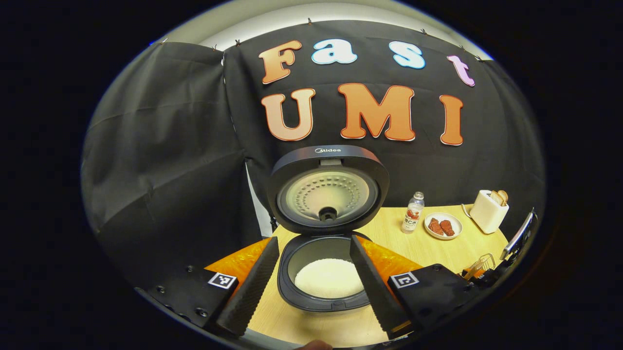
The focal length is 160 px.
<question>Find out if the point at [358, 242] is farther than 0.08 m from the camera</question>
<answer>Yes.</answer>
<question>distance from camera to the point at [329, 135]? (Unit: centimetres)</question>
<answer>74.2 cm.</answer>
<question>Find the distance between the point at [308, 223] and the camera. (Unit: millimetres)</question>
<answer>368 mm.</answer>
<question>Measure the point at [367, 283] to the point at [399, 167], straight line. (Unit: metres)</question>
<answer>0.707 m.</answer>
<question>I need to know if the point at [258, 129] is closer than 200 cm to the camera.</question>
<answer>Yes.</answer>
